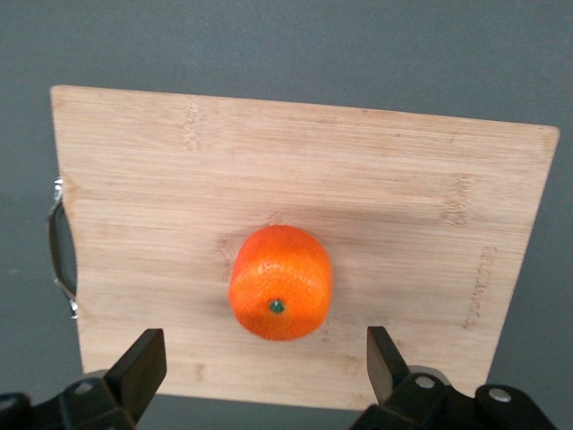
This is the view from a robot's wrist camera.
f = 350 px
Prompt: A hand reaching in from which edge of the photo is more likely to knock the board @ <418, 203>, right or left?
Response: right

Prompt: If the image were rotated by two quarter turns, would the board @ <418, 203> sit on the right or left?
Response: left

